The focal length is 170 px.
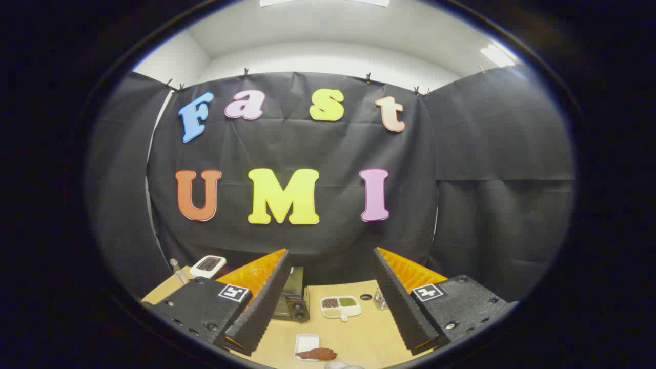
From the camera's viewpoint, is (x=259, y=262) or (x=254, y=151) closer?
(x=259, y=262)

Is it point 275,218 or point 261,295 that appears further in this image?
point 275,218

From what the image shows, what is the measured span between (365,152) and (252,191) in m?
0.60

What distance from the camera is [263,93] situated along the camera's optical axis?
2.367ft

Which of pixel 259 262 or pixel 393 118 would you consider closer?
pixel 259 262

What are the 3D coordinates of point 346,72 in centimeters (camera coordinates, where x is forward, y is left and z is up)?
(77.5, -8.4, 82.0)

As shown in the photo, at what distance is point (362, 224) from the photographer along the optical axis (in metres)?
0.80

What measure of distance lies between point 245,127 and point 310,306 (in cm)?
102.0

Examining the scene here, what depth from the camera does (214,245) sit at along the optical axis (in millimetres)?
644

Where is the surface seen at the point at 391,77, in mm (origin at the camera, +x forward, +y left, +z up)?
(813, -398, 846)

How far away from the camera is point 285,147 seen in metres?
0.77

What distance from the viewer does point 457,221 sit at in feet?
2.22

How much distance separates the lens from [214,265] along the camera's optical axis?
1.675 feet

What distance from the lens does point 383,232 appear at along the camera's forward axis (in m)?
0.82

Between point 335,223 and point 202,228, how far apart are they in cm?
71.6

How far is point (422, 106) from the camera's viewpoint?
0.84 metres

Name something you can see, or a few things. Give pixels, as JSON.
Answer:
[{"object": "worktop", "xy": [359, 333]}, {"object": "small white tray", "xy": [306, 342]}]

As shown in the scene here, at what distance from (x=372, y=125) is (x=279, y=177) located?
1.879 feet
